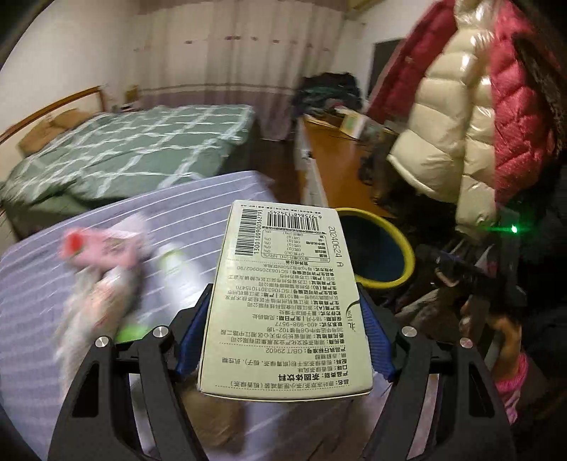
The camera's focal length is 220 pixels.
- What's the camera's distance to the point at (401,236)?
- Relative to the camera, the point at (401,236) sits at a depth of 47.4 cm.
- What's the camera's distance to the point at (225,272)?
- Relative to the camera, the point at (225,272) sits at a depth of 10.2 cm.
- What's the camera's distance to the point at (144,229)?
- Relative to the camera, the point at (144,229) sits at a depth of 30.9 cm.
